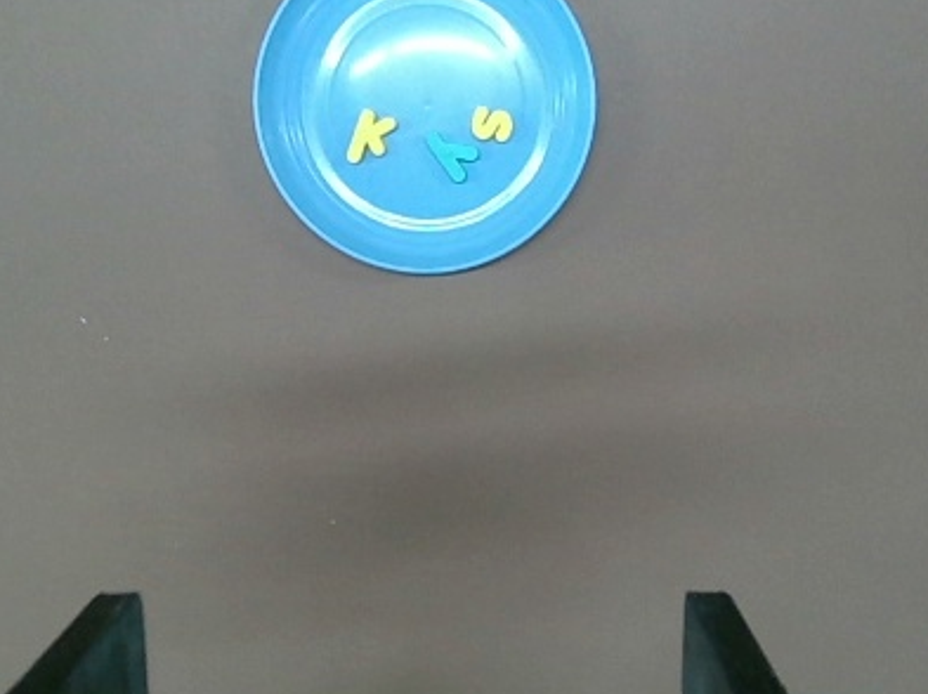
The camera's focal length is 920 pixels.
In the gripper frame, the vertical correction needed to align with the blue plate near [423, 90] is 13.4 centimeters up.
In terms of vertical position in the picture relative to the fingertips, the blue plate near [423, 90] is further up.
